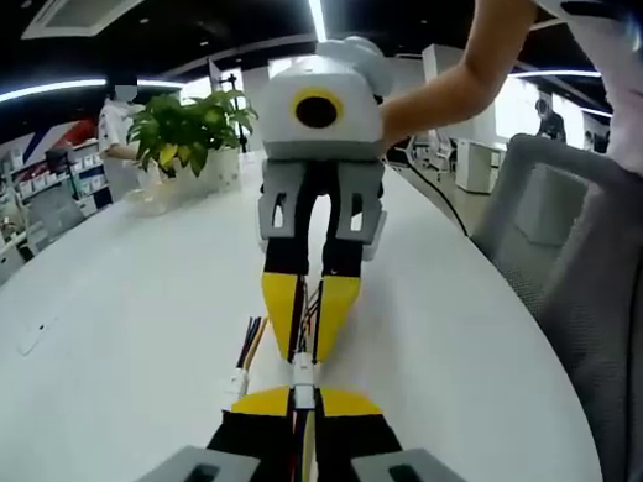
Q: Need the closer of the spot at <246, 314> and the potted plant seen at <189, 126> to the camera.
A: spot at <246, 314>
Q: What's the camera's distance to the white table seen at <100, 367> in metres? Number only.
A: 0.150
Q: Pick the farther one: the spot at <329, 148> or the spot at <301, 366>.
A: spot at <329, 148>
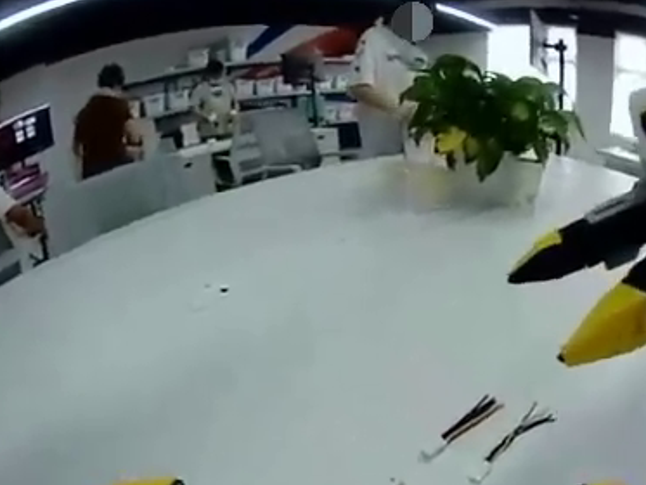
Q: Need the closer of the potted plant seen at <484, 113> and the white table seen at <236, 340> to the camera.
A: white table
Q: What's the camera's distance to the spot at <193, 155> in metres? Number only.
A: 2.726
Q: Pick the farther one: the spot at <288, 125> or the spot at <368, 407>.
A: spot at <288, 125>
